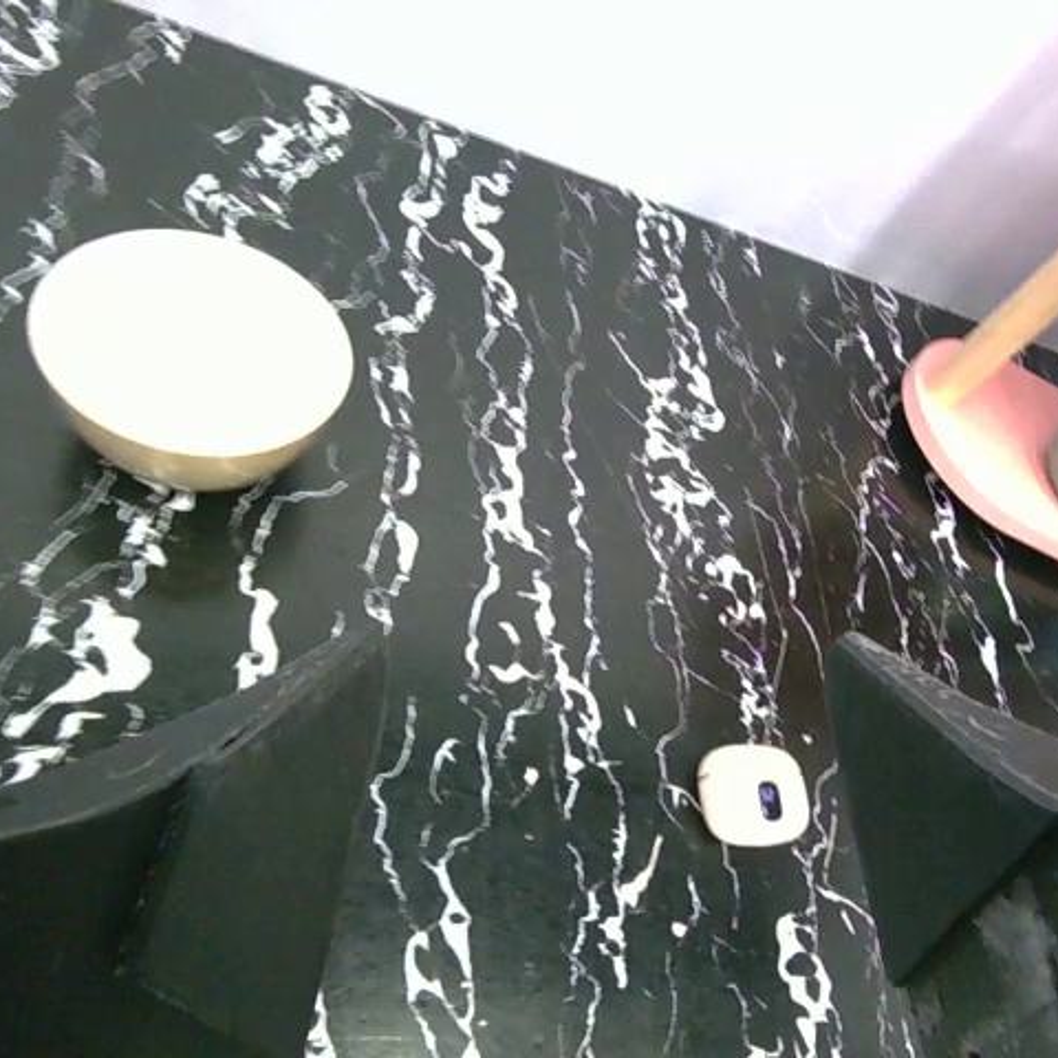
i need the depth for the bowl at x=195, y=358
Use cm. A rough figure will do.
Approx. 36 cm

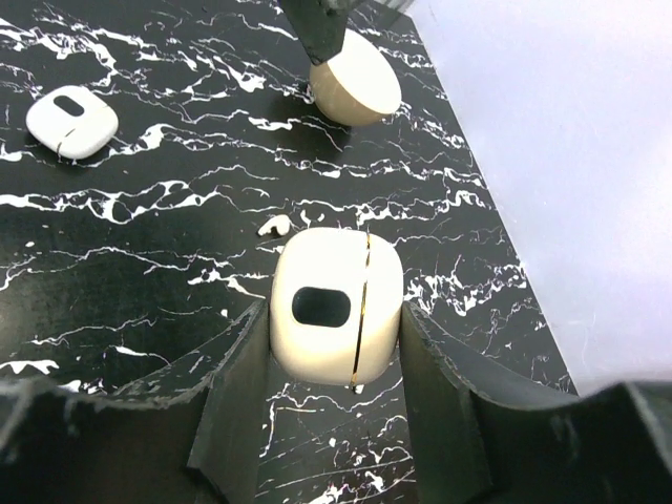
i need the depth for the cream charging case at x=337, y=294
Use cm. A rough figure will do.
Approx. 13 cm

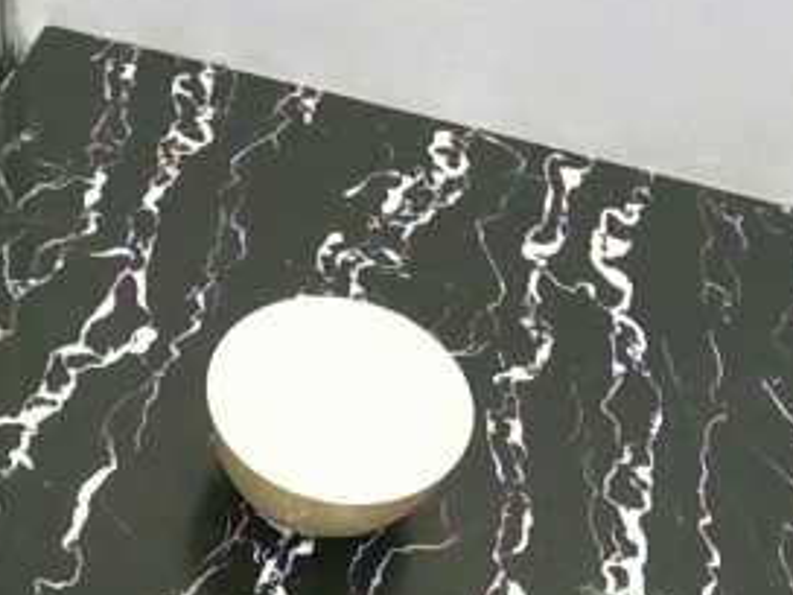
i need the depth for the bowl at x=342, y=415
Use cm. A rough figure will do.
Approx. 52 cm

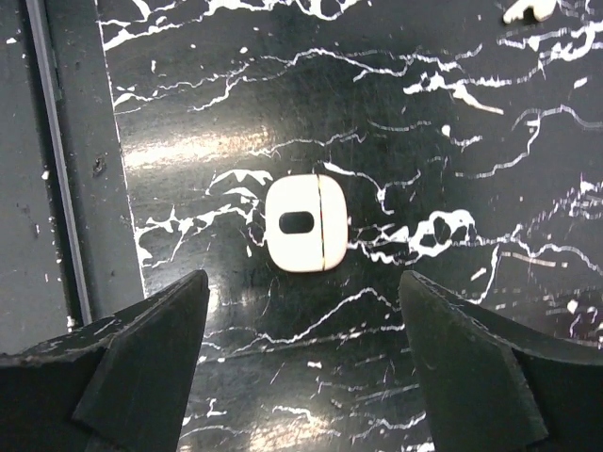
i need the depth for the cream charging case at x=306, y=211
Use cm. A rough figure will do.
Approx. 20 cm

